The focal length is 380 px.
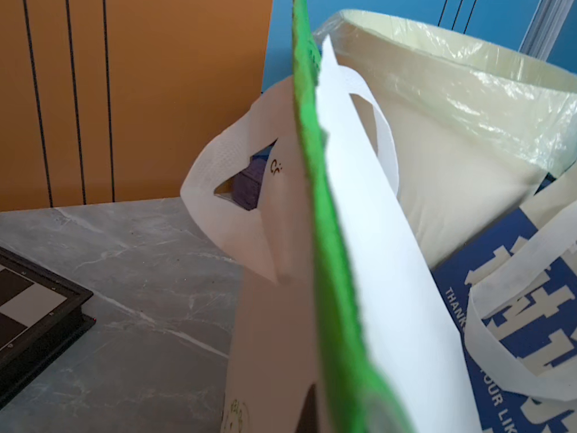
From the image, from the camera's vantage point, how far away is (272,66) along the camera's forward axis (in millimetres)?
568

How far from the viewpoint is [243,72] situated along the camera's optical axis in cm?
55.6

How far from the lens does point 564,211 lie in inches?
10.67

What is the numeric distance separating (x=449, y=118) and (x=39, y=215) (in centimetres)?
50.1

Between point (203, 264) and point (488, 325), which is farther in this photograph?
point (203, 264)

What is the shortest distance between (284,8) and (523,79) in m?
0.33

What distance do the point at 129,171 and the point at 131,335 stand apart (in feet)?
0.81

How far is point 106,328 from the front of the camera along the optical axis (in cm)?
41.4

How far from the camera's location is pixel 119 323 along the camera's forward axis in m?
0.42

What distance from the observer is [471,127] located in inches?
10.85

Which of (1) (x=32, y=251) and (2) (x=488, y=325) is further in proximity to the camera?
(1) (x=32, y=251)

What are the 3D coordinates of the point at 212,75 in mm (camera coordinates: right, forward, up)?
(-104, 541, 185)

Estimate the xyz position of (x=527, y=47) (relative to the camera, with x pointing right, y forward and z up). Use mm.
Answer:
(516, 749, 340)

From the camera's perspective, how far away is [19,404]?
348 mm

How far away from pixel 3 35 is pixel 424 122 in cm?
44.5

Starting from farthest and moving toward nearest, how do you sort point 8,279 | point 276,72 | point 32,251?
point 276,72, point 32,251, point 8,279

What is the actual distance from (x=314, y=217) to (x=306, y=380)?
38 mm

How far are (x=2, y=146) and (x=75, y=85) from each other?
0.11 meters

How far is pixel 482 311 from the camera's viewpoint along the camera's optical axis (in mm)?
295

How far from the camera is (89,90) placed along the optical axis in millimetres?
494

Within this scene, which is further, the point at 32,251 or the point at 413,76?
the point at 32,251

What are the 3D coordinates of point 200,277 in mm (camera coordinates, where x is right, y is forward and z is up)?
(-102, 485, -66)

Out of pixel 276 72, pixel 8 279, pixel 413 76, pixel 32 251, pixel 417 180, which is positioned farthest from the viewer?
pixel 276 72
